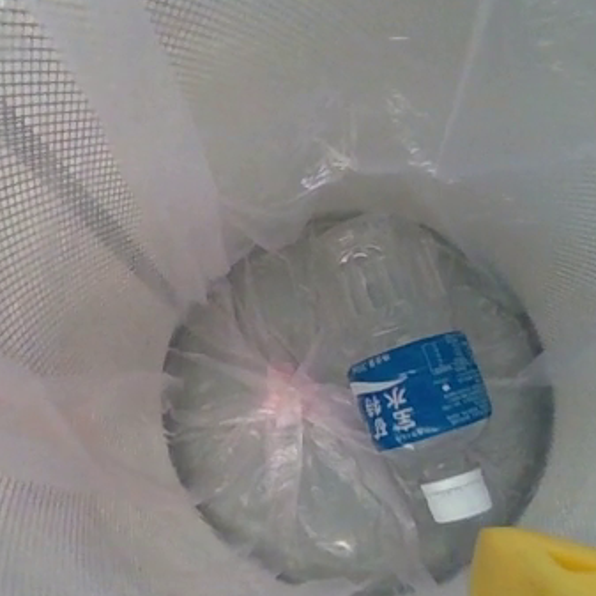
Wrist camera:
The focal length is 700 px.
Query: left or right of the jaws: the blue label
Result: right
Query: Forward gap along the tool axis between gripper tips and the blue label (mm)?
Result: 219
